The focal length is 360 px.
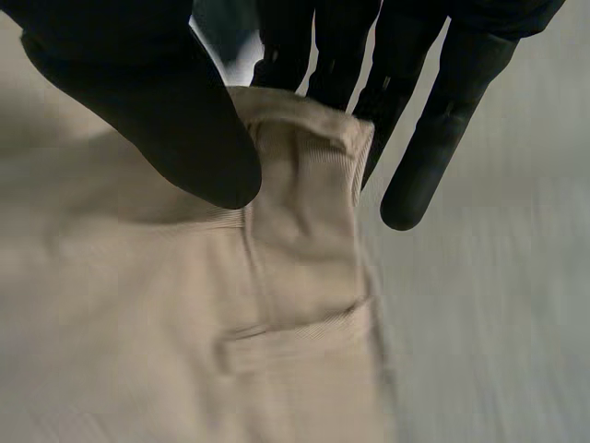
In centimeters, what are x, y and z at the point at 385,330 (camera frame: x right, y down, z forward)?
(15.7, 18.7, 60.4)

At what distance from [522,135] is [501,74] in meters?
0.12

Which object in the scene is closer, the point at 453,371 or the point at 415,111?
the point at 453,371

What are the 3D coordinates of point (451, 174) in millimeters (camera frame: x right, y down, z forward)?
(278, -76, 631)

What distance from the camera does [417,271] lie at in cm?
61.2

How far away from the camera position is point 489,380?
541mm

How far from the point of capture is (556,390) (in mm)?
513

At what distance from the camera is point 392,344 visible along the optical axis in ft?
1.96

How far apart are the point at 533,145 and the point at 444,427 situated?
18.70 inches

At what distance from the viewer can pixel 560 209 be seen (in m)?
0.57

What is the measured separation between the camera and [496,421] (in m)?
0.53

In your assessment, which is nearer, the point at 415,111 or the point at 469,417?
the point at 469,417

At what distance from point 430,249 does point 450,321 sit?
119 mm

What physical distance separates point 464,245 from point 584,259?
0.544 ft

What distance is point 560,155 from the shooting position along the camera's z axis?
0.58m

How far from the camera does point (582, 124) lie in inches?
23.08
